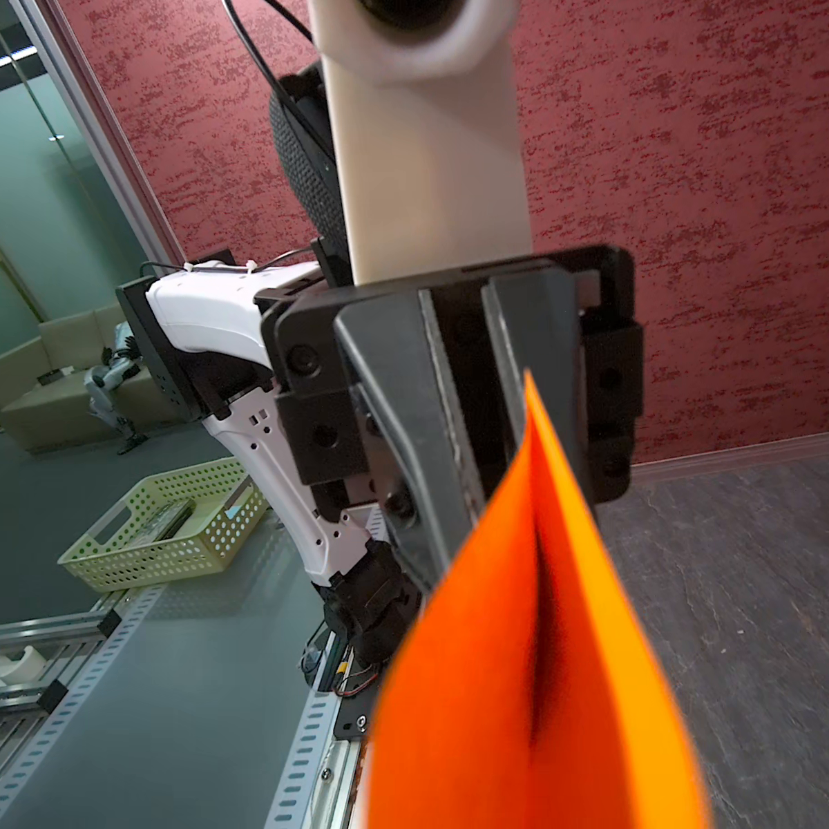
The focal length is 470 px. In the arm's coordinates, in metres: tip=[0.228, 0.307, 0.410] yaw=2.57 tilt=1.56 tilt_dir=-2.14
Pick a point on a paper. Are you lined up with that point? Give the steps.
Paper: pixel (526, 723)
Spot straight below the gripper: (478, 670)
Offset right in the picture ~ 0.011 m
Offset up in the picture ~ -0.021 m
Picture right, in the arm's axes = (cos(yaw), sin(yaw)) = (cos(2.57), sin(2.57)) = (-0.841, 0.541)
Picture up, in the arm's axes = (-sin(yaw), cos(yaw)) = (-0.541, -0.841)
Move = offset right * picture right + offset up * picture up = 0.011 * (-0.841, 0.541) + (-0.021) * (-0.541, -0.841) = (0.002, 0.024) m
Goal = tip + move = (0.228, 0.307) + (0.002, 0.024) = (0.230, 0.331) m
Length of the move = sqrt(0.002**2 + 0.024**2) = 0.024 m
Lined up (within 0.02 m)? 0.024 >= 0.02, so no
